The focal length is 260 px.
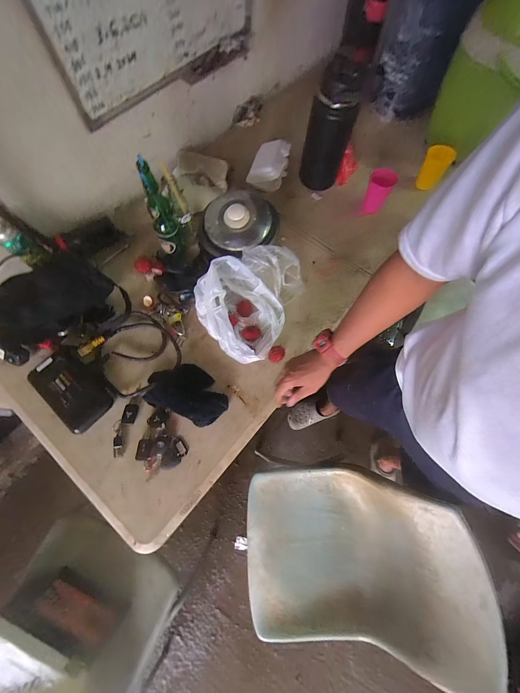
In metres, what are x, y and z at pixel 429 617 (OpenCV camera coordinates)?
(0.408, 0.653, 0.630)

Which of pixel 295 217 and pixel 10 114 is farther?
pixel 295 217

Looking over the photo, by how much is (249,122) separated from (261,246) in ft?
2.047

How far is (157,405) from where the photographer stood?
2.127 feet

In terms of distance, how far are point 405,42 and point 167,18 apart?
26.62 inches

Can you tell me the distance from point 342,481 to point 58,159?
1.206 metres

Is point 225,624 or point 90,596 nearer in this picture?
point 90,596

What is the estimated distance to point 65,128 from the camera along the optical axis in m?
0.601

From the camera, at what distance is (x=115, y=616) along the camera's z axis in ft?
2.343

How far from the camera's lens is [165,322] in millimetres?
723

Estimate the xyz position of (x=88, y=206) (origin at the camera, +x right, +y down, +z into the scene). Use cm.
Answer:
(-51.0, -41.5, 77.7)

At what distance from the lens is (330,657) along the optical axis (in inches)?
41.63

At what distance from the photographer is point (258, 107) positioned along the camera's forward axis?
95.0 cm

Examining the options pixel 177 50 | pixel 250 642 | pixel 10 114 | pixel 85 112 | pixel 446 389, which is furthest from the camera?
pixel 250 642

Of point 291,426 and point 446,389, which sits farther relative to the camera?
point 291,426

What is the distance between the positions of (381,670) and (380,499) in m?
0.845

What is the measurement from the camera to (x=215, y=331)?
0.648 metres

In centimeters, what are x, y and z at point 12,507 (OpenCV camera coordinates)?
(-119.4, 77.7, 126.2)

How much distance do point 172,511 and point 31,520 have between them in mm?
1318

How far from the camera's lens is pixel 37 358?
2.198ft

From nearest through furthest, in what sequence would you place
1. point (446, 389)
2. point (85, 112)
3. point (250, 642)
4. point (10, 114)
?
point (446, 389) < point (10, 114) < point (85, 112) < point (250, 642)

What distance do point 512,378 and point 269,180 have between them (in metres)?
0.841

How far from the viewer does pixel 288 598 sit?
2.485 feet
